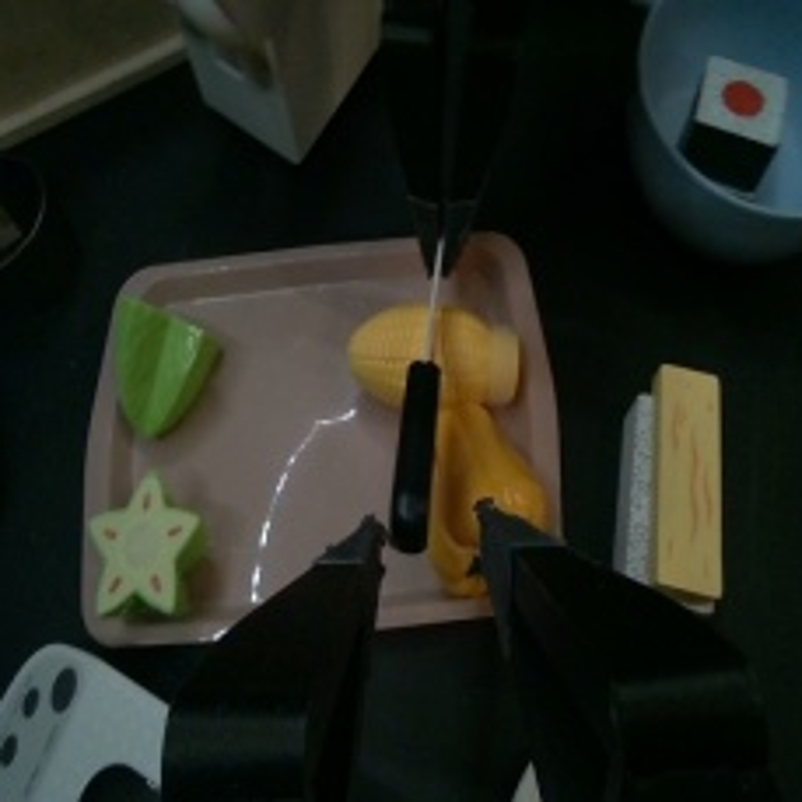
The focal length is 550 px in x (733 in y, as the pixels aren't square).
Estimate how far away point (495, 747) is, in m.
0.232
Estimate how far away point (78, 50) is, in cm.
31.3
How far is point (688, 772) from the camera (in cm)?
7.2
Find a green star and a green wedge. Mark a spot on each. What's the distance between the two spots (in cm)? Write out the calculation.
Green star: pixel (138, 544), depth: about 22.7 cm
Green wedge: pixel (159, 362), depth: about 25.0 cm
Offset across the image: about 6.0 cm
Depth offset = 25.0 - 22.7 = 2.3 cm
Total distance = sqrt(offset across the image^2 + depth offset^2) = sqrt(6.0^2 + 2.3^2) = 6.4 cm
